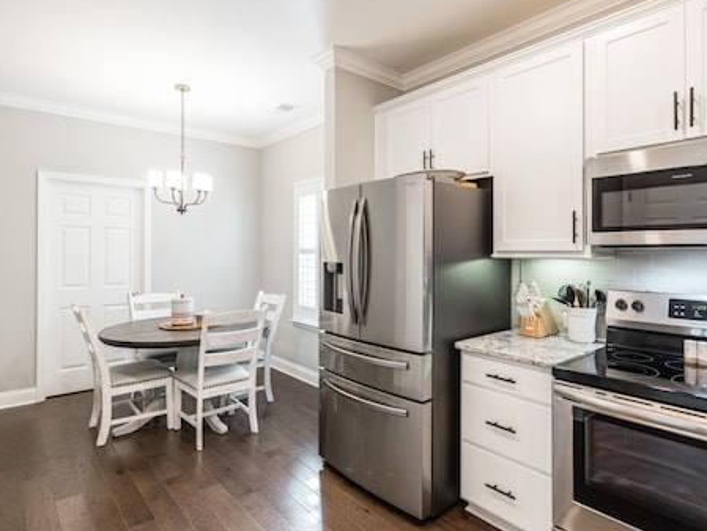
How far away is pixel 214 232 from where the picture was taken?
5521 mm

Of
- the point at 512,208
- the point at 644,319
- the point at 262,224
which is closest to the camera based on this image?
the point at 644,319

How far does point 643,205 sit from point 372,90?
2136 mm

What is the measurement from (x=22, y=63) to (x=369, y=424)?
3689mm

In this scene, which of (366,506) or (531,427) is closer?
(531,427)

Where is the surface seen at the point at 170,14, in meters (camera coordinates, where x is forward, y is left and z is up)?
(2.82, 1.09, 1.51)

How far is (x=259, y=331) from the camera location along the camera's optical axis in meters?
3.49

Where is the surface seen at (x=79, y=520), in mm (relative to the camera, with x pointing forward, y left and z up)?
(2493, 1422, -1334)

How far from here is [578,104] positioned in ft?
7.10

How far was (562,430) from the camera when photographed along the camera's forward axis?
1.86 meters

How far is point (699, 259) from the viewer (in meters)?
2.02

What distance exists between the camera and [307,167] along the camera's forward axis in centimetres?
495

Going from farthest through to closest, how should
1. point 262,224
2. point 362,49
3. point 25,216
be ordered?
point 262,224
point 25,216
point 362,49

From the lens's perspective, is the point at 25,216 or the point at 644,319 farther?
the point at 25,216

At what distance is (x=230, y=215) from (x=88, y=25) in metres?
2.80

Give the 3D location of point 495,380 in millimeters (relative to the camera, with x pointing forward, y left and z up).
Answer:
(2214, -704, -566)

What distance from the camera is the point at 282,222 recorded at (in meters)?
5.42

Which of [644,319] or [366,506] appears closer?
[644,319]

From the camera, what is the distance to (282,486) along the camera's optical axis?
2793mm

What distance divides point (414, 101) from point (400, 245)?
1.17m

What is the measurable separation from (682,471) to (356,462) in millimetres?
1674

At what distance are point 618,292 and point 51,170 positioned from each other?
4859 millimetres

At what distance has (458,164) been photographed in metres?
2.73
